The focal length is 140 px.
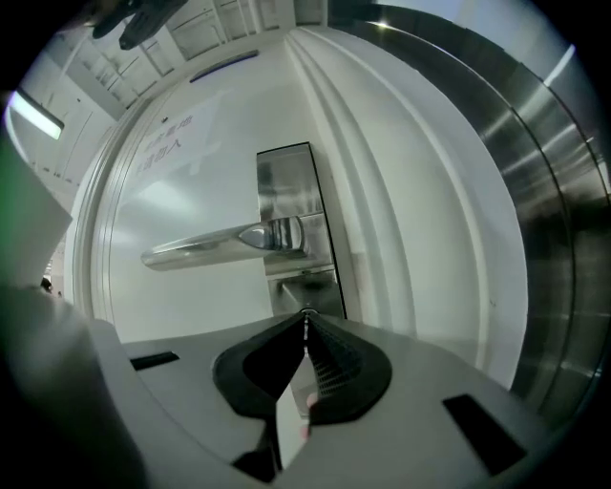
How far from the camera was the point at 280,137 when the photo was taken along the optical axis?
16.8cm

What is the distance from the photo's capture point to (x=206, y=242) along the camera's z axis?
7.7cm

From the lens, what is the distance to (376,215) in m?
0.11

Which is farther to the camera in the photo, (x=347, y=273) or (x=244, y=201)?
(x=244, y=201)

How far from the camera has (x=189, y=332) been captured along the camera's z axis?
138 mm

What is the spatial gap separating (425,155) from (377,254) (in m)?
0.11

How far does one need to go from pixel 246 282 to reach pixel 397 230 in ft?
0.50

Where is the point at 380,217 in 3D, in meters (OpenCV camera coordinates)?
(0.060, -0.022, 0.109)

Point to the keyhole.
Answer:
(308, 310)

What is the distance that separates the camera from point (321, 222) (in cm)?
13.1

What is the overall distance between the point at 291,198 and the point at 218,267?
114 mm

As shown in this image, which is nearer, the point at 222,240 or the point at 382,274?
the point at 222,240

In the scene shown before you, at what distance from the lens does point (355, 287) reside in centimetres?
13.2

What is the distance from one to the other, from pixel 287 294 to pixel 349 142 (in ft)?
0.53

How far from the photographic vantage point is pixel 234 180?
0.16 meters

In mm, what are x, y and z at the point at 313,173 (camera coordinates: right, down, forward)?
(7, -79, 149)

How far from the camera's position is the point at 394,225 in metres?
0.10

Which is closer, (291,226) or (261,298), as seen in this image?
(291,226)
